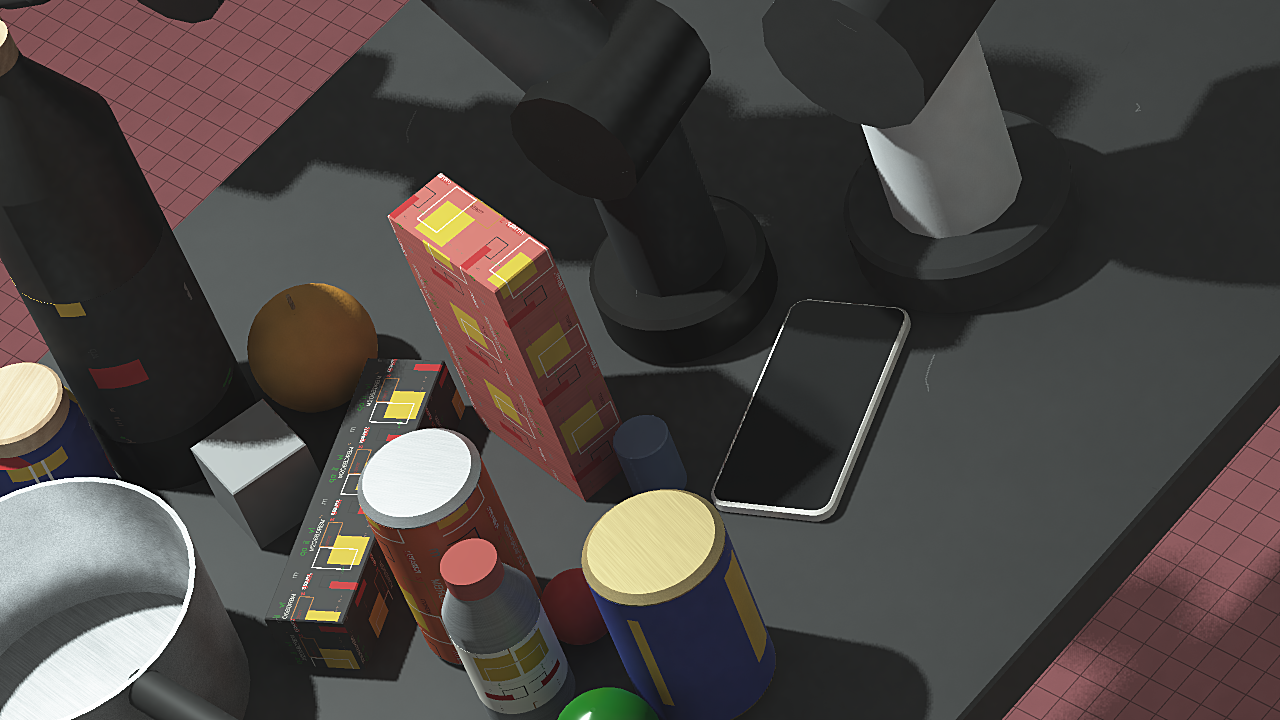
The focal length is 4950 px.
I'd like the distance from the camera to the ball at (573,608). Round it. Around 2.5 m.
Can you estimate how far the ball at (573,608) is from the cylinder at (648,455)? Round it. Close to 0.1 m.
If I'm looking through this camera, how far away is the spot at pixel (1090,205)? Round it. Estimated at 2.7 m.
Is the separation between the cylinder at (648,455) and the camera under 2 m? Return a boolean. false
